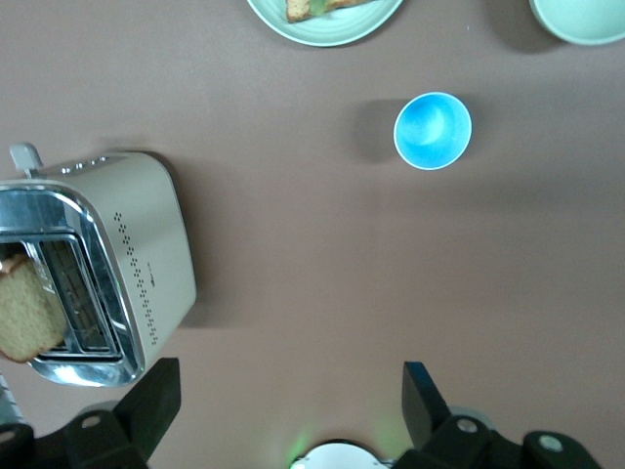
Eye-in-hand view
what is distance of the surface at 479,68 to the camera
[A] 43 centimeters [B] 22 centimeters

[A]

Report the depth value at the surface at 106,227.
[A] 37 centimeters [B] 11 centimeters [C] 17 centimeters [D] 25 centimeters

[A]

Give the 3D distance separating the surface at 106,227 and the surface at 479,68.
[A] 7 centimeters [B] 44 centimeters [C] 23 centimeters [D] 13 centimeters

[B]

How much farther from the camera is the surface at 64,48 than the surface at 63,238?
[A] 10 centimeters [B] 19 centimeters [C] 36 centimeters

[A]

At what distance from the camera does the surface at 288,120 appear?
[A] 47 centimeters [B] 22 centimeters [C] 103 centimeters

[A]

